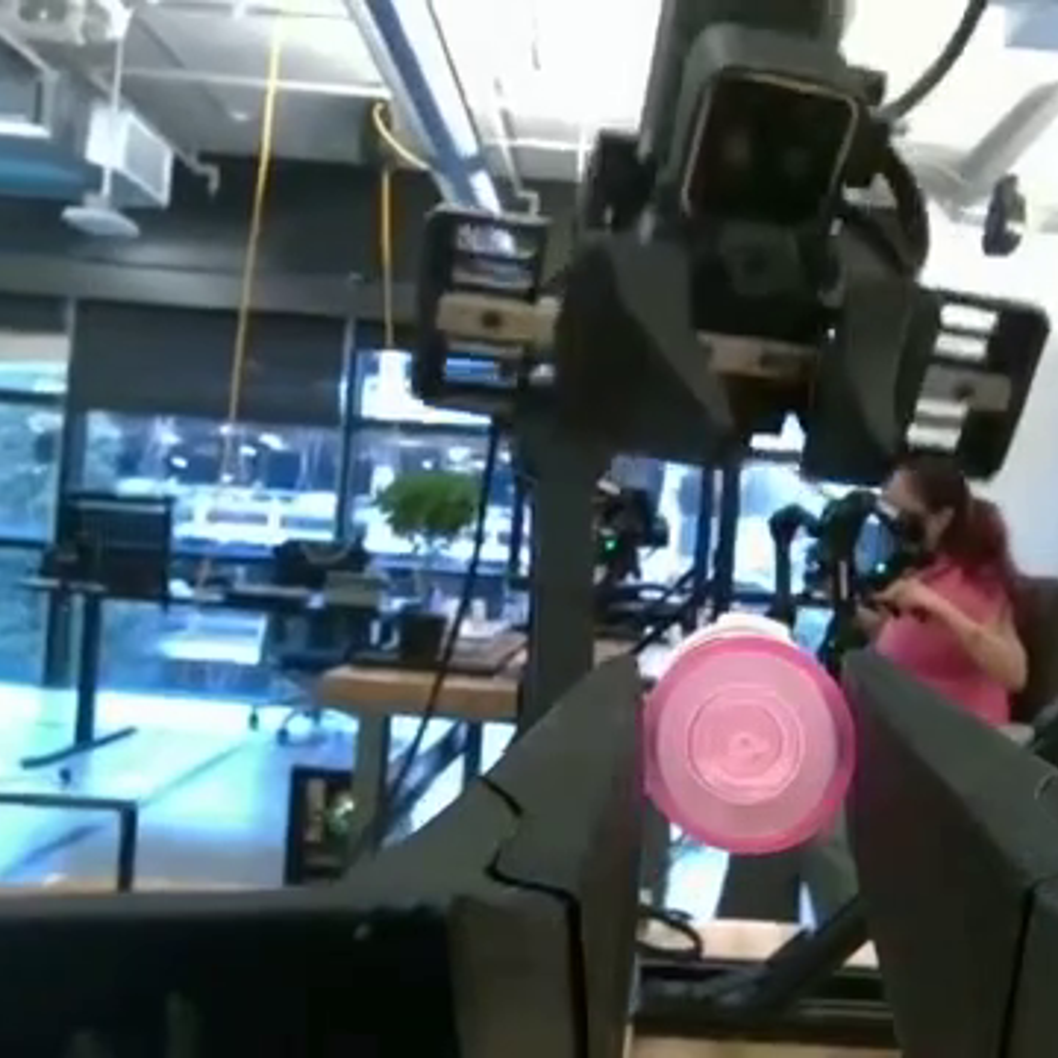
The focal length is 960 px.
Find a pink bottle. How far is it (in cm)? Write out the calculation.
Position in the image: (747, 718)
Opposite edges: (670, 666), (828, 824)
Span in pixels = sqrt((828 - 670)^2 + (824 - 666)^2) = 223 px
Physical span ≈ 2.2 cm
Depth = focal length * physical span / span in pixels = 960 * 2.2 / 223 = 9.5 cm
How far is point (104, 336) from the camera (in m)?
4.055
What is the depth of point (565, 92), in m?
3.477
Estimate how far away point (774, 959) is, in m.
0.583
